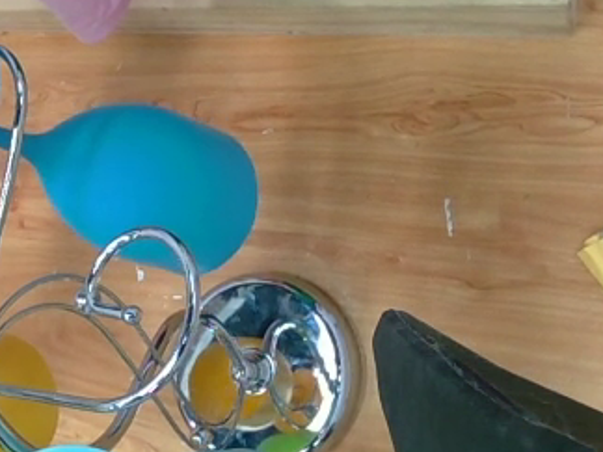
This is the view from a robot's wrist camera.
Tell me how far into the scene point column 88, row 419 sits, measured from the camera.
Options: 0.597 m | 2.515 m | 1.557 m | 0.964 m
0.597 m
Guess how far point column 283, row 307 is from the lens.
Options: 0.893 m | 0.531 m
0.531 m
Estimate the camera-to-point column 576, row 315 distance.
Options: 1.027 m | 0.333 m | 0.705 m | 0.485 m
0.485 m
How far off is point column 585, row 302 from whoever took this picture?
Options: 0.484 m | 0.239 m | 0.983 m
0.484 m
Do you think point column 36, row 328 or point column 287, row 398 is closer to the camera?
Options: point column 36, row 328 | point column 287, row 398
point column 287, row 398
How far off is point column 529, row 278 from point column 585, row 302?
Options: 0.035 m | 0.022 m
0.035 m
